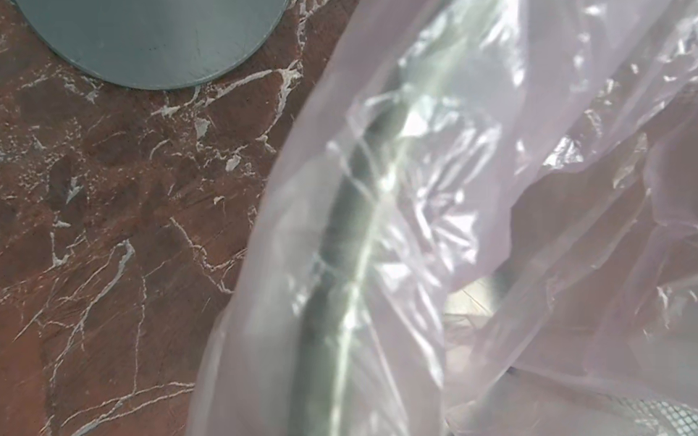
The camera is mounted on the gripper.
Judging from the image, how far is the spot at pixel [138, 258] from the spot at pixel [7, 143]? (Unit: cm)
Measured in 3D, the distance from the spot at pixel [138, 258] to the spot at pixel [7, 143] is 11.0 centimetres.
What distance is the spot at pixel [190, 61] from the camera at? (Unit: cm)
From where the picture was taken, the spot at pixel [190, 61] is about 31.4 centimetres away.
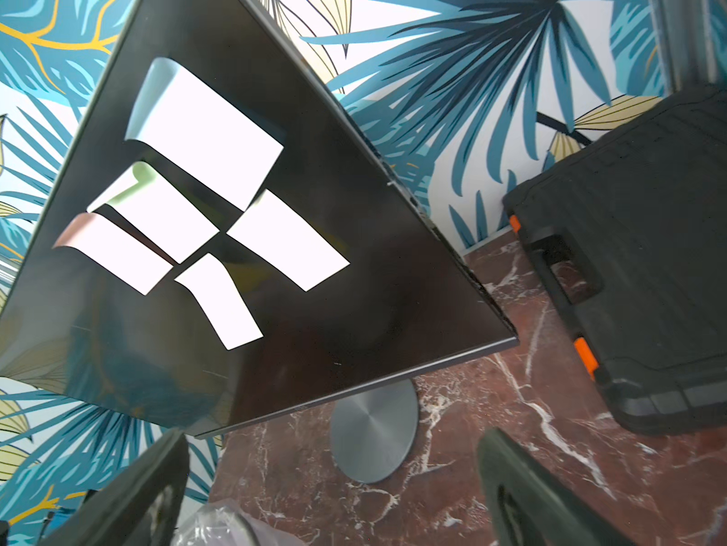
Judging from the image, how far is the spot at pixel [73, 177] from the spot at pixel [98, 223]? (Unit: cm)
Measured in 3D, the distance from the spot at pixel [73, 177] to the spot at pixel [98, 223] is 3.6 centimetres.
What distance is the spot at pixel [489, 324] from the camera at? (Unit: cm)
From where the picture was taken, the spot at pixel [489, 324] is about 29.7 centimetres away.
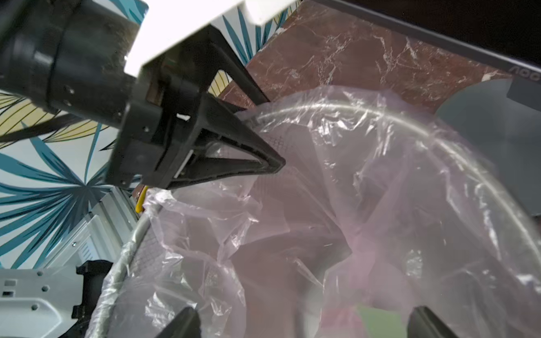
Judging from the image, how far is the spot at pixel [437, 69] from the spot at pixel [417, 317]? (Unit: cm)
Measured in 3D, the distance from the spot at pixel [437, 69] to the spot at pixel [417, 317] is 47.0 centimetres.
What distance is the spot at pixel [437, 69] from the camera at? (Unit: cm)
From where the picture was taken, the spot at pixel [437, 69] is about 43.5 centimetres away.
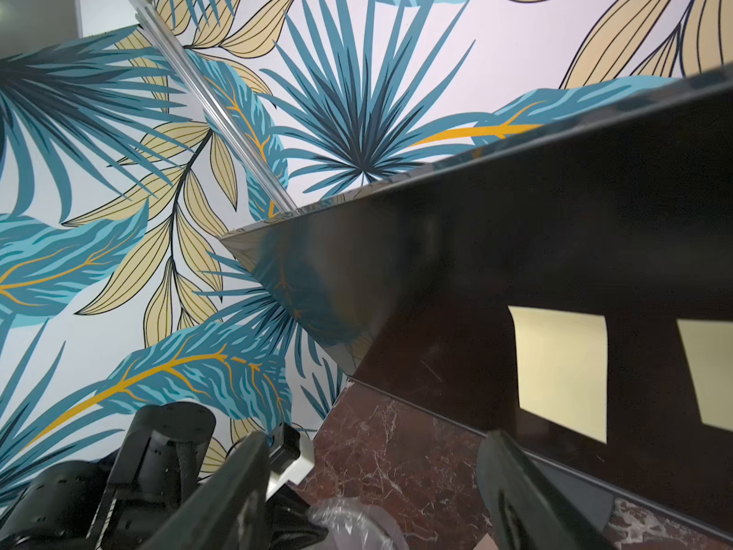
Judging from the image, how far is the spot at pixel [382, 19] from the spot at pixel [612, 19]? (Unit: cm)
Measured in 3D, the distance from the spot at pixel [382, 19] to the spot at pixel [612, 19] is 29.3 centimetres.
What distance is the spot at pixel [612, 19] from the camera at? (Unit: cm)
From where the picture was taken, the spot at pixel [612, 19] is about 32.6 centimetres away.
